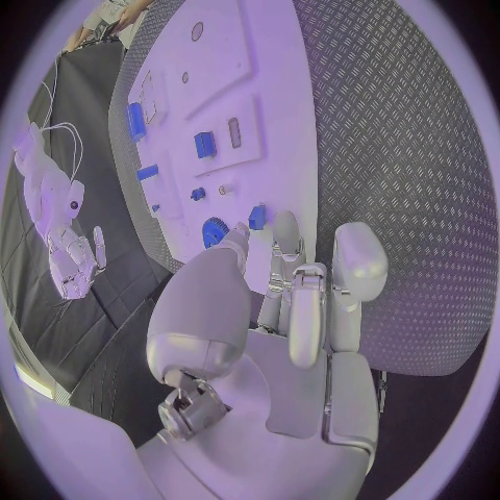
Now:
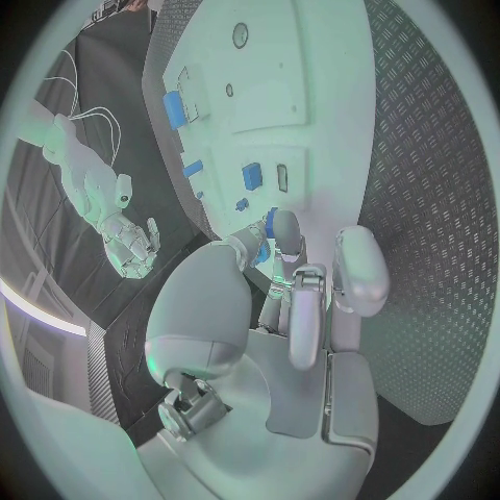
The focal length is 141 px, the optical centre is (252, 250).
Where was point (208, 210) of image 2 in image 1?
[166, 231]
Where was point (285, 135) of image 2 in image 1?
[234, 94]
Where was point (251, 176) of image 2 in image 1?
[204, 141]
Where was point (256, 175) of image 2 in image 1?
[209, 141]
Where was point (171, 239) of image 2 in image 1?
[134, 288]
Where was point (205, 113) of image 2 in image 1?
[163, 110]
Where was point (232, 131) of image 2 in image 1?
[186, 114]
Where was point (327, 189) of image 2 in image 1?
[279, 124]
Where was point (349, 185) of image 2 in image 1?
[299, 110]
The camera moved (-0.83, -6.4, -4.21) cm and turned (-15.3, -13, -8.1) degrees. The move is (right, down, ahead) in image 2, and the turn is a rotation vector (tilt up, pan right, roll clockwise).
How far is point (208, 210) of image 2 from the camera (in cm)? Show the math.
Same point in image 1: (166, 231)
Lens distortion: too large to triangulate
Depth by eye: about 37.9 cm
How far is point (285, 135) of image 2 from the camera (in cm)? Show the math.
Same point in image 1: (234, 94)
Lens distortion: too large to triangulate
Depth by eye: about 11.3 cm
